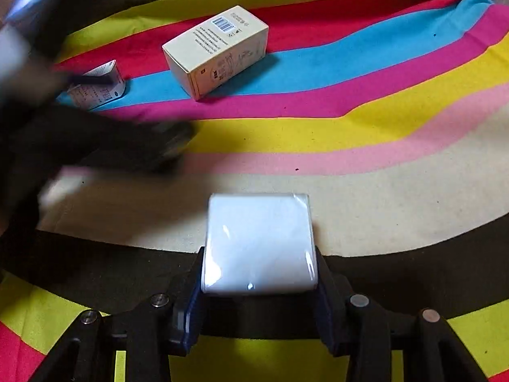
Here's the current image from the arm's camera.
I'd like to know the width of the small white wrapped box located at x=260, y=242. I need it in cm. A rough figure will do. 4 cm
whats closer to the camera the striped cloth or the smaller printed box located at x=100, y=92 the striped cloth
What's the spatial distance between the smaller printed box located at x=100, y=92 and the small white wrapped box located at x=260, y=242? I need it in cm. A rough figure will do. 29 cm
